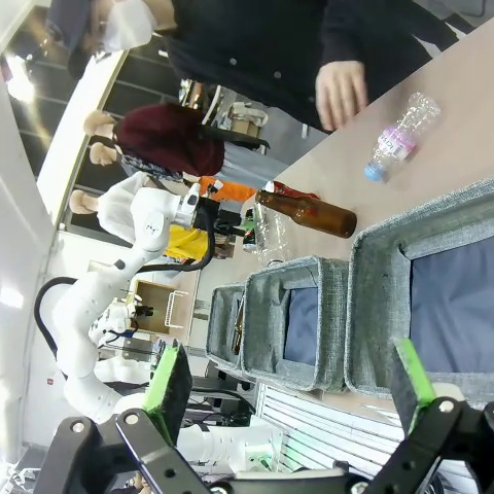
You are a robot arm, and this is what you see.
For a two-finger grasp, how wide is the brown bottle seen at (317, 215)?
The estimated width of the brown bottle seen at (317, 215) is 53 mm.
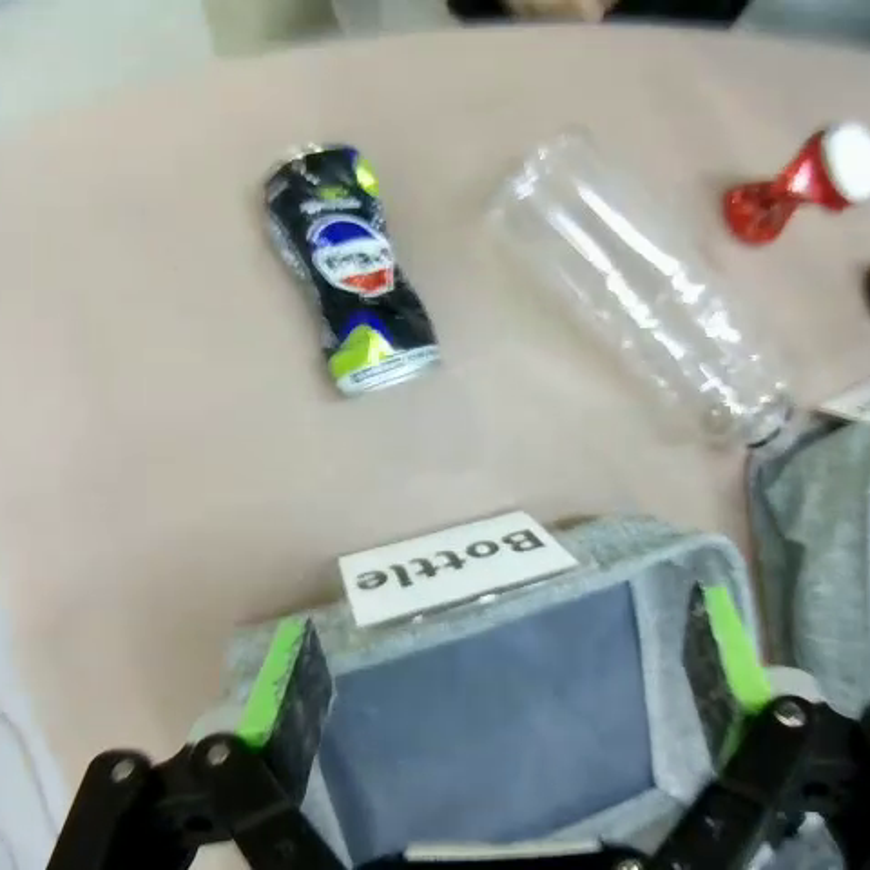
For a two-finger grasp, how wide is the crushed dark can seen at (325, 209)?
The estimated width of the crushed dark can seen at (325, 209) is 49 mm.
